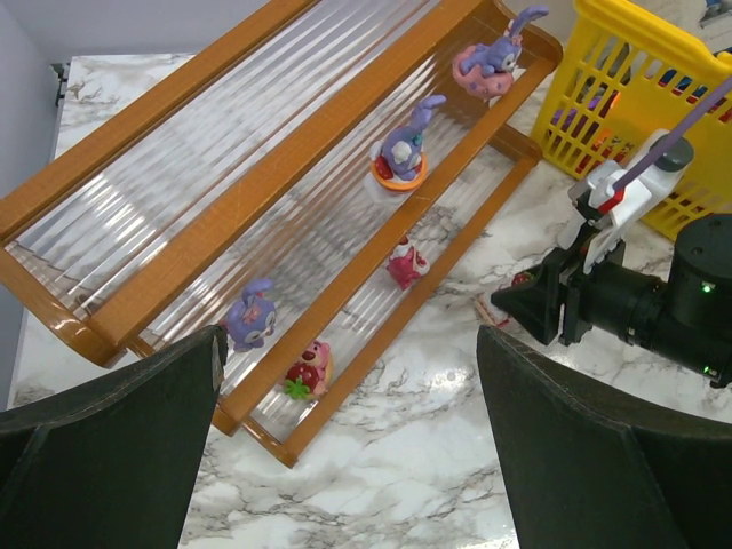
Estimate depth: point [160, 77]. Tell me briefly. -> From the lens, point [160, 77] is about 63.0 cm away.
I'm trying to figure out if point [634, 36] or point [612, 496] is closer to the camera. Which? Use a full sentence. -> When point [634, 36] and point [612, 496] are compared by distance to the camera, the closer is point [612, 496].
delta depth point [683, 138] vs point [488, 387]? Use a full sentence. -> The additional distance from the camera to point [683, 138], beyond point [488, 387], is 28.2 cm.
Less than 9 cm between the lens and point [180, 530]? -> No
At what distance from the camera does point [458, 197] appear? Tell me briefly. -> Point [458, 197] appears at a camera distance of 58.9 cm.
